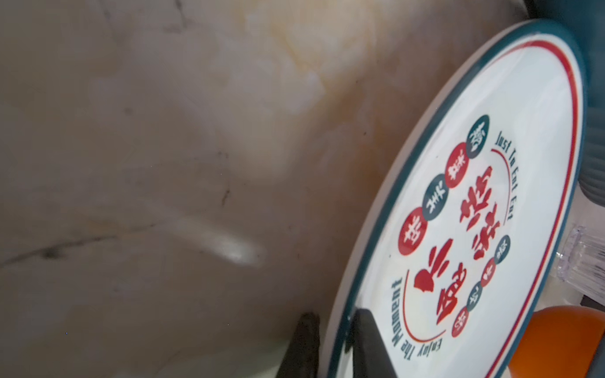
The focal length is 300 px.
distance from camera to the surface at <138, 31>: 5.3 cm
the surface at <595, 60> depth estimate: 11.5 cm
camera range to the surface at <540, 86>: 11.5 cm
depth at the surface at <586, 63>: 12.0 cm
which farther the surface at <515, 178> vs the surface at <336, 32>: the surface at <515, 178>
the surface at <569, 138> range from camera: 14.7 cm
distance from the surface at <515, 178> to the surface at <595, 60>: 6.0 cm
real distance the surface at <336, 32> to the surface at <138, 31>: 4.4 cm
